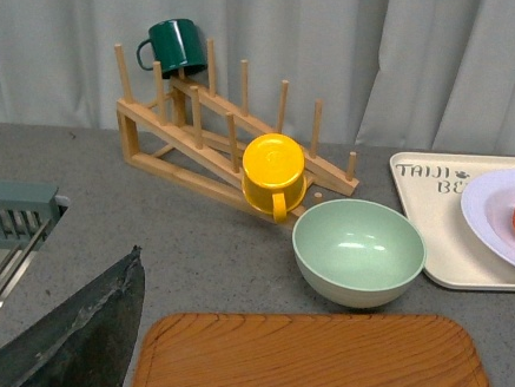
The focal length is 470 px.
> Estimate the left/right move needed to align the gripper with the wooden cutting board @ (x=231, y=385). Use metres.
Approximately 0.061 metres left.
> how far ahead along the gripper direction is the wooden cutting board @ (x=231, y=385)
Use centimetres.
Around 17.5 centimetres forward.
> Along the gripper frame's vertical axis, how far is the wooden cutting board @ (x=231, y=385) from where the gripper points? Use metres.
It's 0.272 metres down.
